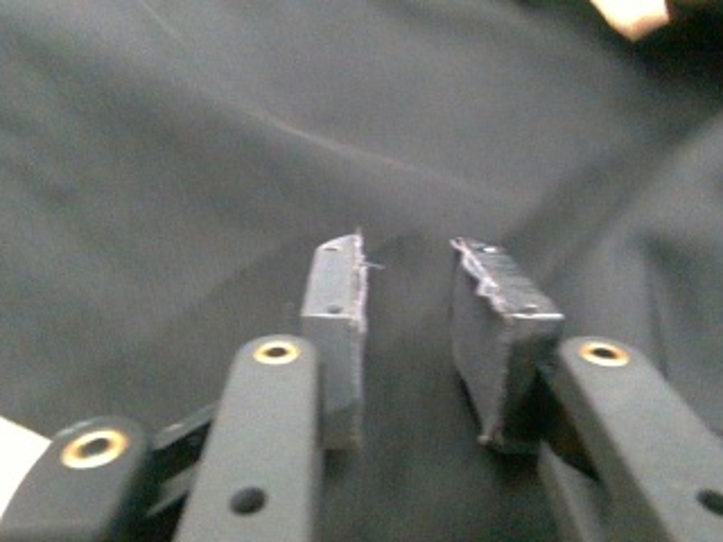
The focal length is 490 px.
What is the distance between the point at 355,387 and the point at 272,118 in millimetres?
120

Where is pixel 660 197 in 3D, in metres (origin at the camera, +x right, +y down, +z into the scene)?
(0.113, -0.028, 0.184)

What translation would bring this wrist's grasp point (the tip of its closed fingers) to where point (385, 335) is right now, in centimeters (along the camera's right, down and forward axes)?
(-0.3, 1.5, 1.9)

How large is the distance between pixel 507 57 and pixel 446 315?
0.434 ft

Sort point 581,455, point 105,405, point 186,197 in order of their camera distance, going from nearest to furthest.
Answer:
point 581,455
point 105,405
point 186,197

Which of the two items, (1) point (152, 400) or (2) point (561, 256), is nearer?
(1) point (152, 400)

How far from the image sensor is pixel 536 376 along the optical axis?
0.082 metres

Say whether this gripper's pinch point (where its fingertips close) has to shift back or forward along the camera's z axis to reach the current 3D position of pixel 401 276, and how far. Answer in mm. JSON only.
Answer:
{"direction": "forward", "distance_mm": 33}

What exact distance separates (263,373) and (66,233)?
0.329 feet

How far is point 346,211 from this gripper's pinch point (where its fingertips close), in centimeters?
5.0

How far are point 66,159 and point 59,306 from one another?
5.4 cm

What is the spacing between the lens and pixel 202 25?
7.07 inches

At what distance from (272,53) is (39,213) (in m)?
0.098

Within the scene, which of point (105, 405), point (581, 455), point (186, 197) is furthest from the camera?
point (186, 197)

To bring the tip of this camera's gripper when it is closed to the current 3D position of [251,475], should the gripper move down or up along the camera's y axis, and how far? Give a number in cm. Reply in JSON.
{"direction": "down", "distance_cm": 2.0}

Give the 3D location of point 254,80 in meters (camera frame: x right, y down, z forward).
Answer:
(-0.039, -0.069, 0.177)

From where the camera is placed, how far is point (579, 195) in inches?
6.94

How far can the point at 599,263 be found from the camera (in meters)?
0.161

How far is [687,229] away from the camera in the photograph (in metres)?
0.176

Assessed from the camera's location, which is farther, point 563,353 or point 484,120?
point 484,120

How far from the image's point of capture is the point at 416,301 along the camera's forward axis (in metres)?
0.139

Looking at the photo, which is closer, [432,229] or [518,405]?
[518,405]

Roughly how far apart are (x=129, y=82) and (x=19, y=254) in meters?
0.065

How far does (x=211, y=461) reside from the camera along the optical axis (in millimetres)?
54

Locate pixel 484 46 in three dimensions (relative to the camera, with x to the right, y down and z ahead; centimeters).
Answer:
(5.2, -9.6, 20.8)

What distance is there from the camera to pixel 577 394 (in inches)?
2.65

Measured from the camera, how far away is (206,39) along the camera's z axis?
0.584ft
